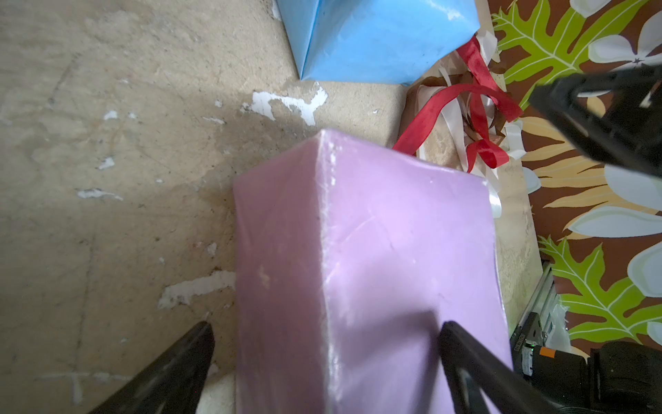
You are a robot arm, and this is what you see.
Prompt: How big is the sideways gap from the hand to the lilac gift box at pixel (366, 260), and which way? Report lengths in centimetres.
Response: 1.2 centimeters to the right

Prompt: Up or down from the gripper's aim in the wrist cam: how far to the lilac gift box at pixel (366, 260)? Report lengths in centimetres.
Response: 3.9 centimeters up

Prompt: How far sideways must you move the gripper to be aligned with the red ribbon at pixel (495, 157)? Report lengths in centimetres.
Response: 22.4 centimeters to the right

Prompt: If the end effector travels 30 centimeters straight along where it's pointed, does it stop short of the red ribbon at pixel (495, 157)? Answer yes or no.
Response: no

